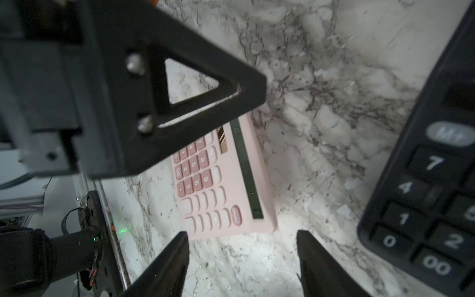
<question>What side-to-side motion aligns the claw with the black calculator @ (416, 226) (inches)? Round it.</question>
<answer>About 4 in right.</answer>
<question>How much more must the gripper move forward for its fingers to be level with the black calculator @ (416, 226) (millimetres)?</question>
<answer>Close to 7 mm.</answer>
